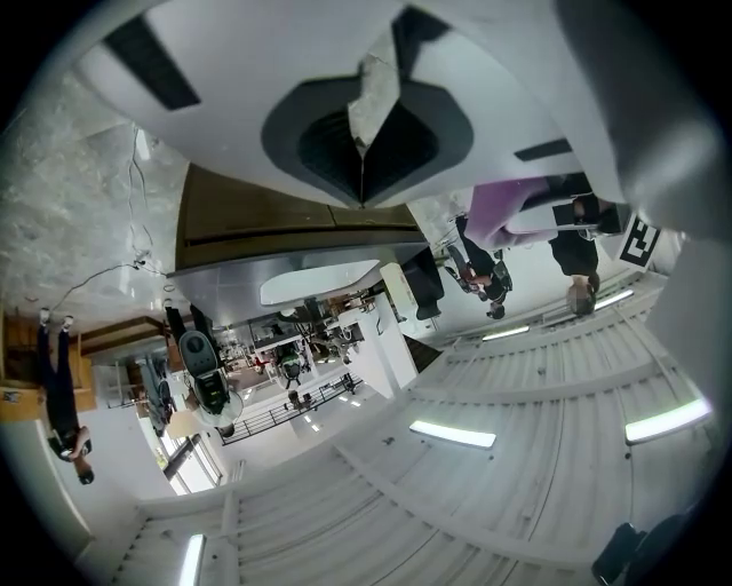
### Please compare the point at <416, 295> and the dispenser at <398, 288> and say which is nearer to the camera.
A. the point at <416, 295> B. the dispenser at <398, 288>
B

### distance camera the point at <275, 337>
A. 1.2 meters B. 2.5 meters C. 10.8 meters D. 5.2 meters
B

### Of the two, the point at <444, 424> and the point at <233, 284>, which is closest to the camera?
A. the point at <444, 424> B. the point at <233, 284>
B

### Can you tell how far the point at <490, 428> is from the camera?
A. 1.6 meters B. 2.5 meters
A

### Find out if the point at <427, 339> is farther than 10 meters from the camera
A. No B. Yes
A

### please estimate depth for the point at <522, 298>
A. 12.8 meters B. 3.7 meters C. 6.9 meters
B

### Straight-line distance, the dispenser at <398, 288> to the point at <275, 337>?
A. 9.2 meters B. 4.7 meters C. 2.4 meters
C

